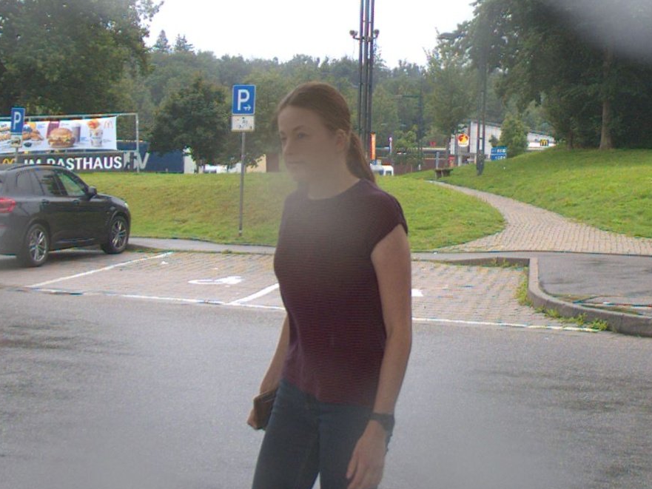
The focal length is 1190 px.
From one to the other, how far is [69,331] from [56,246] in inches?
377

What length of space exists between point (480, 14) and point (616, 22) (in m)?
5.02

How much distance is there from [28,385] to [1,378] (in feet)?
1.09

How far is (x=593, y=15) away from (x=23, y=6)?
24407 mm

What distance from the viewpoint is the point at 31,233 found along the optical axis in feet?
67.8

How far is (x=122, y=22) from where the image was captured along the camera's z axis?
5401 cm

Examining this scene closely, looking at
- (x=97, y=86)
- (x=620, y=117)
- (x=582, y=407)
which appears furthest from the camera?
(x=97, y=86)

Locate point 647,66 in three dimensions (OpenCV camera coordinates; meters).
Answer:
(12.58, -6.65, 45.64)

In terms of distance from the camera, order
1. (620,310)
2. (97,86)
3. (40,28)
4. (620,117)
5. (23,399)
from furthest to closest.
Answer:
(97,86)
(40,28)
(620,117)
(620,310)
(23,399)

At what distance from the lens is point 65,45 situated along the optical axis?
172ft

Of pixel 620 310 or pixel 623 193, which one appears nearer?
pixel 620 310

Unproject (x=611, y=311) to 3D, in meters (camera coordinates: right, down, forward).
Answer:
(2.88, 0.65, 11.92)

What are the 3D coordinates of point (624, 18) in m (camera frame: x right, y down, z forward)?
(10.91, -7.88, 42.62)

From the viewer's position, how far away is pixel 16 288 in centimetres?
1736

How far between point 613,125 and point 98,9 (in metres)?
22.4

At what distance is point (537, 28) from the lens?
4755 cm

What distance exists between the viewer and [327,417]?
10.7 ft

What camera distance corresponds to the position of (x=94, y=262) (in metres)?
21.5

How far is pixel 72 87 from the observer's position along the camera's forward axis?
61513 millimetres

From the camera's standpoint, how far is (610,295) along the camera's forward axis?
13.7m

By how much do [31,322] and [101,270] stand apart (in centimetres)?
734

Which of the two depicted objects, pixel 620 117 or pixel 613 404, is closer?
pixel 613 404

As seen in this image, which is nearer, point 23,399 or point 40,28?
point 23,399
